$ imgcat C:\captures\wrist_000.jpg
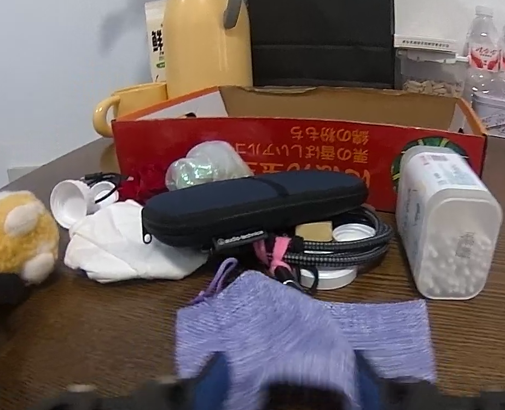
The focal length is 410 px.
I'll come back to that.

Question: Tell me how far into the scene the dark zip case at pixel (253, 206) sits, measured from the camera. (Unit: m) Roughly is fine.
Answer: 0.23 m

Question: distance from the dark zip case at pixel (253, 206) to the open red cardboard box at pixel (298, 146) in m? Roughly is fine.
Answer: 0.11 m

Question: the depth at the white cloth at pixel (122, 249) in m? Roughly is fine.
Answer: 0.25 m

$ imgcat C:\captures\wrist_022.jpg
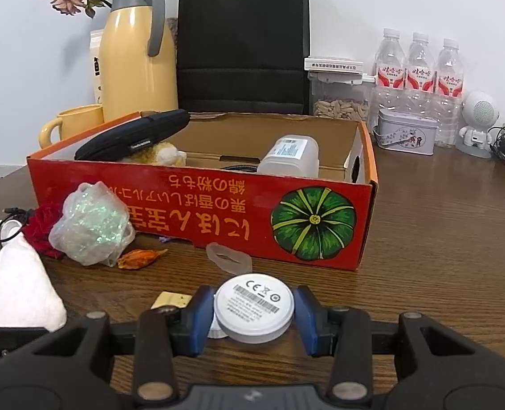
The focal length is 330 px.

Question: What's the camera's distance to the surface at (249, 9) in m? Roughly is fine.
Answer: 0.54 m

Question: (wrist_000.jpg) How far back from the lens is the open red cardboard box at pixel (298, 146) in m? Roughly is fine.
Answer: 0.31 m

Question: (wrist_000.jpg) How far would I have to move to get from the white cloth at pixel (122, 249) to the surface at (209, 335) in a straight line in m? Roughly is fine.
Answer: 0.12 m

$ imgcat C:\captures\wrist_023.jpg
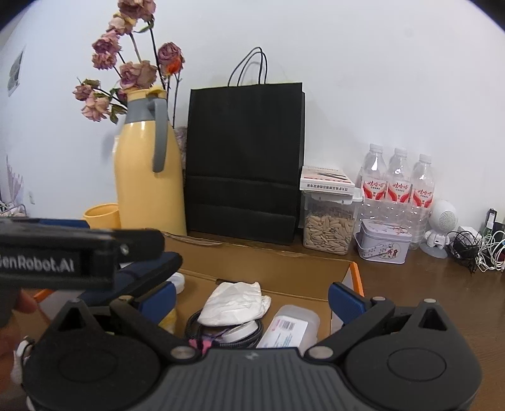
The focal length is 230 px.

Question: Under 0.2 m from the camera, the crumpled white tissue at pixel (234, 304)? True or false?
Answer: False

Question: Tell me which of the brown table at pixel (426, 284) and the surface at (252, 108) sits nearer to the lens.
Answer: The brown table at pixel (426, 284)

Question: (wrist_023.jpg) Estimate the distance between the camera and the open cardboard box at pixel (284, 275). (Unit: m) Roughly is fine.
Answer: 0.32 m

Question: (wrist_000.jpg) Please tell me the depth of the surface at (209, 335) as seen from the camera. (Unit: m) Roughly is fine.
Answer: 0.16 m

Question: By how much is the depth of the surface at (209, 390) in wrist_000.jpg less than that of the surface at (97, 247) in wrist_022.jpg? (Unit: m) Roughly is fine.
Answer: 0.13 m

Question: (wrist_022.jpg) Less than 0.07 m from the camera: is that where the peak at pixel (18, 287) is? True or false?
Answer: False

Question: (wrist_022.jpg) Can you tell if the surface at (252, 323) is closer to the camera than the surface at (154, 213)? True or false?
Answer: True

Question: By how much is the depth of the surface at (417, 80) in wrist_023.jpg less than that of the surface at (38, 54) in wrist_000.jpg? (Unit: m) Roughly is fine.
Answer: 0.66 m

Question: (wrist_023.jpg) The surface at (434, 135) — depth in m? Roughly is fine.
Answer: 0.41 m

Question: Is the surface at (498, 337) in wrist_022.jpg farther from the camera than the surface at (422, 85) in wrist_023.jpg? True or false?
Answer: False

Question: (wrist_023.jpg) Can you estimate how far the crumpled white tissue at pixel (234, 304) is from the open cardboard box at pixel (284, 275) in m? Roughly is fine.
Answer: 0.09 m

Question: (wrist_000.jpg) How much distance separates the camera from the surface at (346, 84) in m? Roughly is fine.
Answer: 0.66 m

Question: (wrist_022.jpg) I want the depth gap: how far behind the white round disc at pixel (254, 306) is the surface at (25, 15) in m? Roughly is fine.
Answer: 0.62 m

